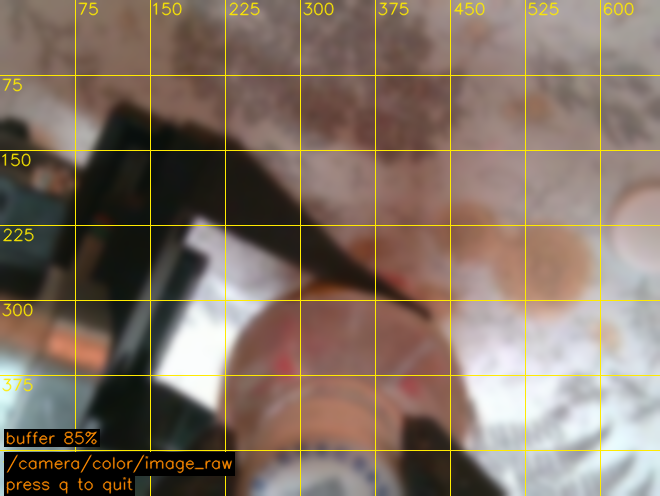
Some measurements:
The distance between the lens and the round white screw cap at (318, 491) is 9 cm.
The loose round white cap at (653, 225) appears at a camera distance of 25 cm.
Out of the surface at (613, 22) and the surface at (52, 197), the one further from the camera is the surface at (613, 22).
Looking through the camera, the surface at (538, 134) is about 27 cm away.
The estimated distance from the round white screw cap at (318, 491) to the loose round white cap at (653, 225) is 23 cm.
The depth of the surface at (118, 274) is 13 cm.
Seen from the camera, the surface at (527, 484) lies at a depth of 27 cm.
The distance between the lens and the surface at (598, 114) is 26 cm.
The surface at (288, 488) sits 9 cm from the camera.
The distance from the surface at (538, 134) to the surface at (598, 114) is 3 cm.
